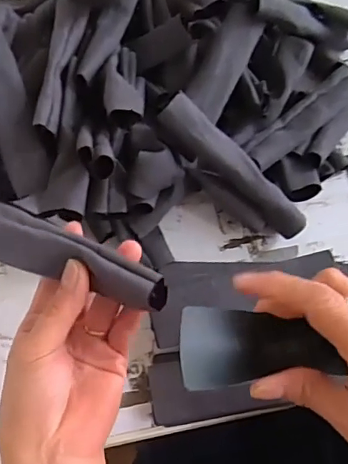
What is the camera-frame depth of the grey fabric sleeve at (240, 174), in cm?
41.5
